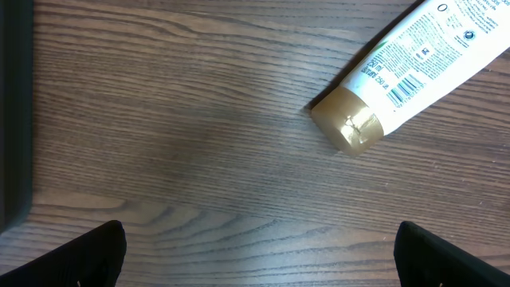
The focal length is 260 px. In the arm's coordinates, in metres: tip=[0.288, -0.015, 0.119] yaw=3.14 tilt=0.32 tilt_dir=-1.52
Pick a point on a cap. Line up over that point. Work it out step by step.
Cap: at (346, 119)
Going straight down, the gripper lands at: (257, 163)
Offset right in the image ≈ 0.058 m
Offset up in the image ≈ 0.040 m
Image right, in the arm's axes = (cos(yaw), sin(yaw)) = (cos(3.14), sin(3.14)) = (-1.000, 0.002)
Image up, in the arm's axes = (-sin(yaw), cos(yaw)) = (-0.002, -1.000)
Move = offset right × image right + offset up × image up = 0.058 × (-1.000, 0.002) + 0.040 × (-0.002, -1.000) = (-0.058, -0.040) m
New position = tip + move = (0.288, -0.015) + (-0.058, -0.040) = (0.230, -0.055) m
Distance to move = √((-0.058)² + (-0.040)²) = 0.070 m
Lined up before moving (within 0.02 m)? 0.070 ≥ 0.02, so no
